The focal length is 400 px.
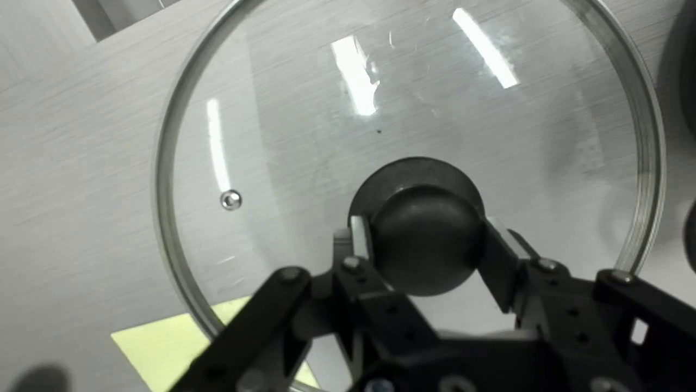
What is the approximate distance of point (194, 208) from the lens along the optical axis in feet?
1.379

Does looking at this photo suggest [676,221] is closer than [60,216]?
Yes

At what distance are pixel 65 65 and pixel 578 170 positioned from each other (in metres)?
0.489

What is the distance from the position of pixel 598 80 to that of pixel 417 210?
28.5 centimetres

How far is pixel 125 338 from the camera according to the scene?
1.657ft

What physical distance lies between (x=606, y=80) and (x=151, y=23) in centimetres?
39.5

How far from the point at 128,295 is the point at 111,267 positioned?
0.041m

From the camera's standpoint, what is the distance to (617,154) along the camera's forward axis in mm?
366

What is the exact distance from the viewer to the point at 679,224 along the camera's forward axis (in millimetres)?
390

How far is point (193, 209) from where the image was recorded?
1.381ft

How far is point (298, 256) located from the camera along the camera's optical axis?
436mm

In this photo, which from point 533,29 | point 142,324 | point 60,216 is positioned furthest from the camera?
point 142,324

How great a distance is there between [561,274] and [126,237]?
0.448m

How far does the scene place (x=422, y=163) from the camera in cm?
17.1

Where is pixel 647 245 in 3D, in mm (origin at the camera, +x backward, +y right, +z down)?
(-212, 158, 25)

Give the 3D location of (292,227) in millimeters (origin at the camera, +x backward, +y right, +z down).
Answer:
(-421, -60, 32)

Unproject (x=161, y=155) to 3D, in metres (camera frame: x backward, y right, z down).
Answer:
(-0.201, -0.095, -0.021)

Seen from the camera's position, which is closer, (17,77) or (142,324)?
(17,77)

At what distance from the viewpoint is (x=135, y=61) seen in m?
0.363

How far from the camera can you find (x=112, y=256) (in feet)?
1.495

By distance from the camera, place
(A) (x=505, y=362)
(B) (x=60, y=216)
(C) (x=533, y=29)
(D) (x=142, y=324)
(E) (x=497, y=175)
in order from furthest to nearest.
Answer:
(D) (x=142, y=324) > (B) (x=60, y=216) > (E) (x=497, y=175) > (C) (x=533, y=29) > (A) (x=505, y=362)

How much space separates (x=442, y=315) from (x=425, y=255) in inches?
13.15

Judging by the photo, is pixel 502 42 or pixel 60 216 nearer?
pixel 502 42
